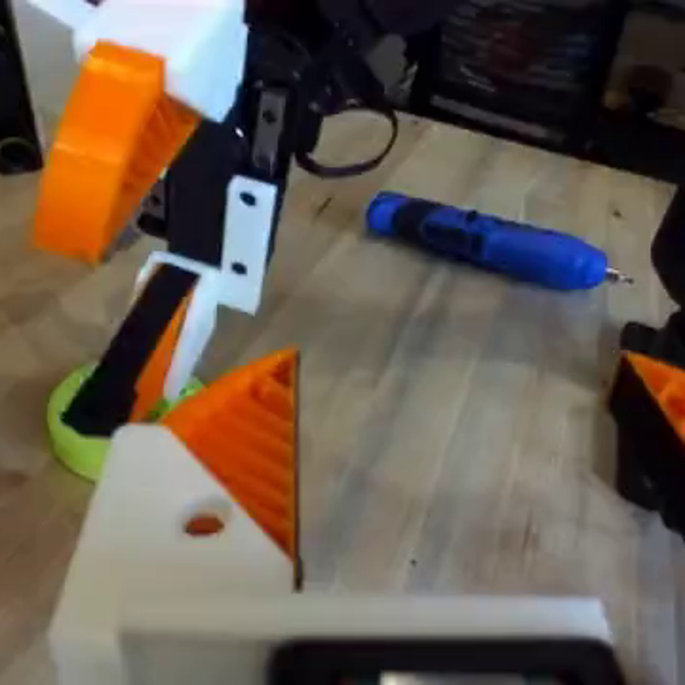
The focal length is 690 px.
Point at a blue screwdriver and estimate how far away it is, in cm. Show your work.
Position in the image: (545, 257)
Edge pixels: (367, 213), (631, 279)
Size in pixels = sqrt((631 - 367)^2 + (279 - 213)^2) = 272 px
Actual size ≈ 25.1 cm
Distance from the camera = focal length * actual size / size in pixels = 690 * 25.1 / 272 = 63.7 cm
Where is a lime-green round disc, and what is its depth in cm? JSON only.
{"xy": [78, 450], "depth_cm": 35.8}
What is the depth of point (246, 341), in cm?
48.2
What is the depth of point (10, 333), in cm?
45.2
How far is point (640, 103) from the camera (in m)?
1.51
